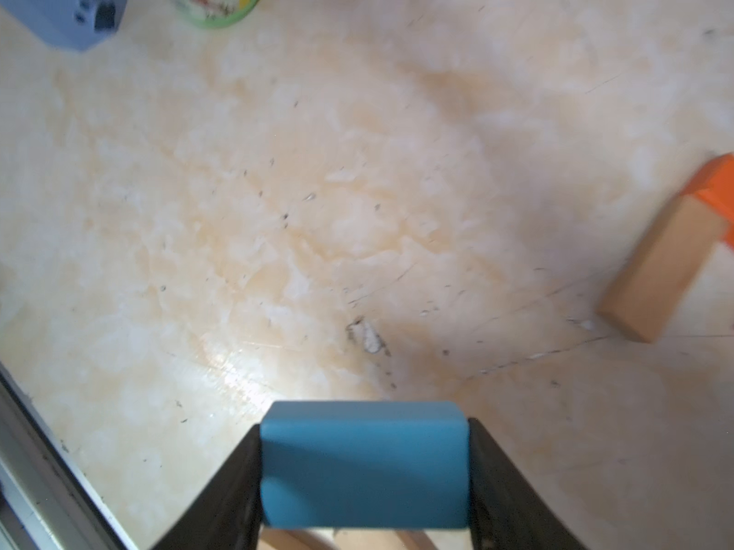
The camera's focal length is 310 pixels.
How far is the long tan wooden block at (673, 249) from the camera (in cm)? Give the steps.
Physical span ≈ 7.7 cm
Edge pixels: (621, 332), (704, 203)
Apparent span = √((704 − 621)² + (332 − 203)²) = 153 px
Distance from the camera = focal length × physical span ÷ apparent span = 310 × 7.7 ÷ 153 = 15.6 cm
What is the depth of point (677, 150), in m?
0.18
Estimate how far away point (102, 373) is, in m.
0.17
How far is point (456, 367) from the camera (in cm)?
16.7
